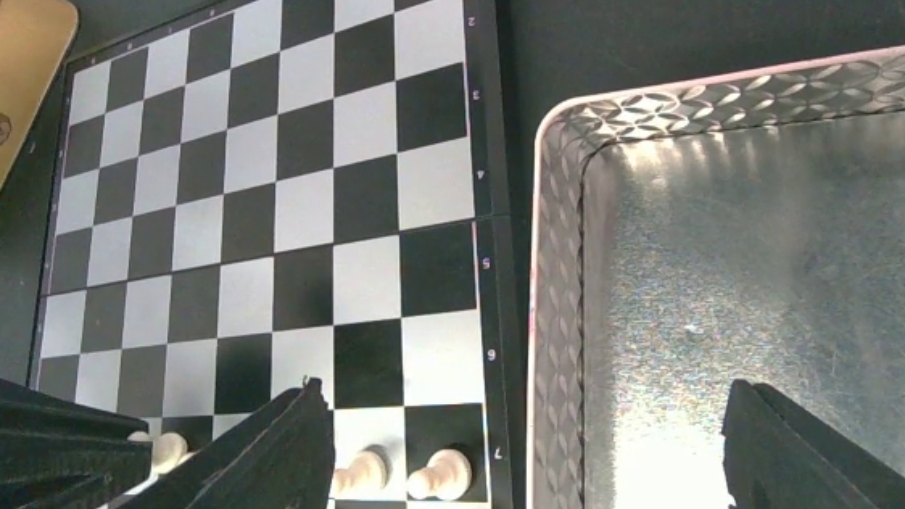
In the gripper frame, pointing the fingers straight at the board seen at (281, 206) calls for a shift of 10.3 centimeters left and 4.9 centimeters down.
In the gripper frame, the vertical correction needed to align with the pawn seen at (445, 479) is 9.8 centimeters down.
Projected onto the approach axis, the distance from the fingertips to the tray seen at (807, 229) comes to 10.0 centimeters.
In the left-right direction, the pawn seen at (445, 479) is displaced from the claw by 2.5 centimeters left.
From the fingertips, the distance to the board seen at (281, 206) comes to 20.3 centimeters.
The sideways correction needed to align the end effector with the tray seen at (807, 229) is 8.7 centimeters right.
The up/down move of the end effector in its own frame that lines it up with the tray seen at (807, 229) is 2.1 centimeters down.
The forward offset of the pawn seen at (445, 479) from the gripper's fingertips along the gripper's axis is 7.1 centimeters.
